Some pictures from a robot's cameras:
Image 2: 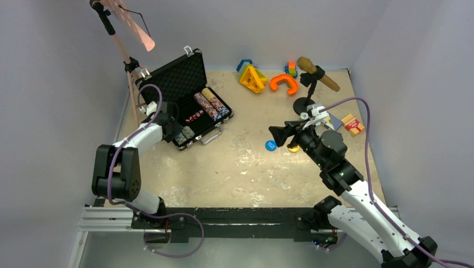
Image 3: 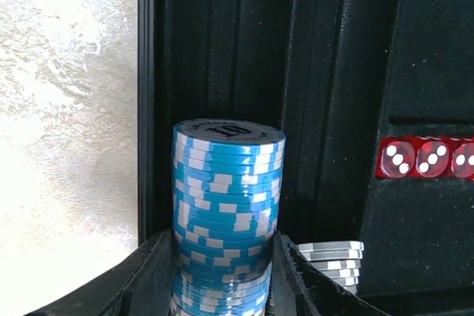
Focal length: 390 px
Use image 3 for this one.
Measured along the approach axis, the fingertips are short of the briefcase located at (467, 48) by 3.5 in.
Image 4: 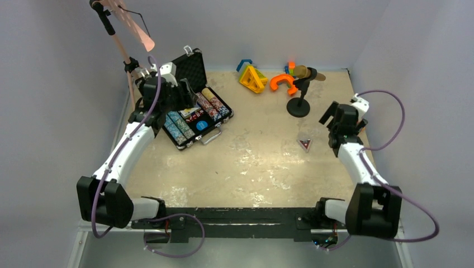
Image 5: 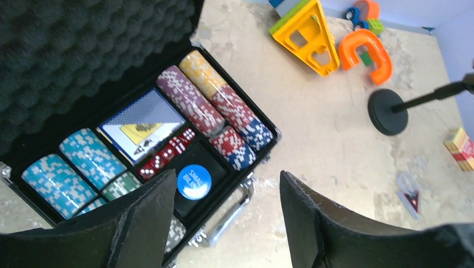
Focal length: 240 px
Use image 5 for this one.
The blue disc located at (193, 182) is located 8.3 in from the end effector's fingertips.
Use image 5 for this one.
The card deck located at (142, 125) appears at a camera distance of 12.5 in.
